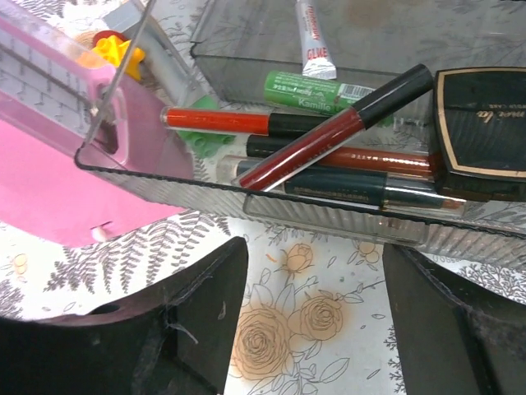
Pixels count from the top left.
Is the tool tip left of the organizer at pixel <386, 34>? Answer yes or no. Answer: yes
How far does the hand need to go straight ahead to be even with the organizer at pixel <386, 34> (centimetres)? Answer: approximately 20.2 centimetres
